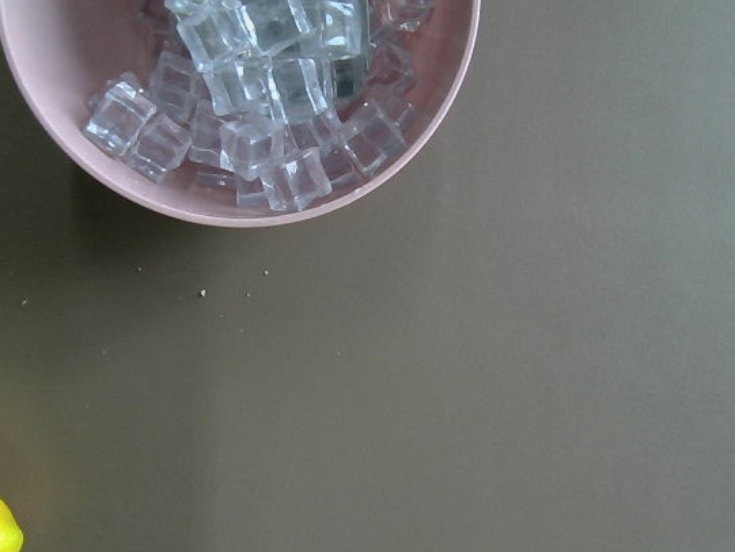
Prompt: Check whether the surface at [98, 106] lies at a greater depth than the surface at [545, 358]. (yes/no)
Response: No.

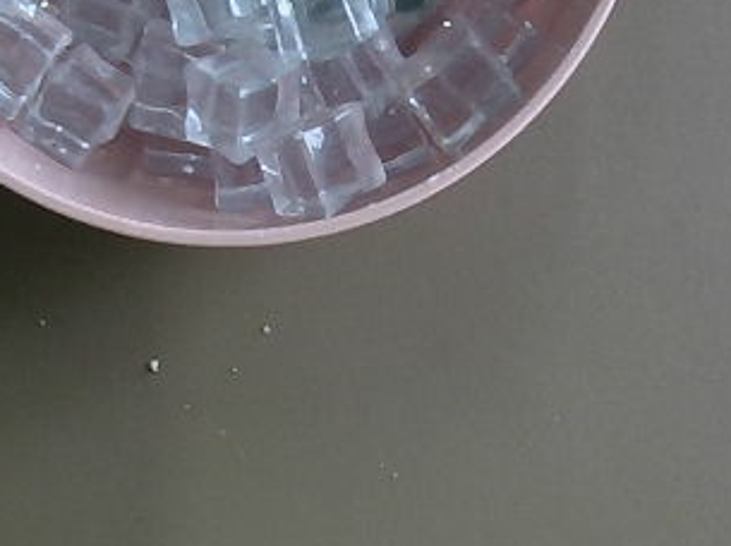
Prompt: Check whether the surface at [118, 458] lies at a greater depth than the surface at [432, 152]. (yes/no)
Response: Yes.

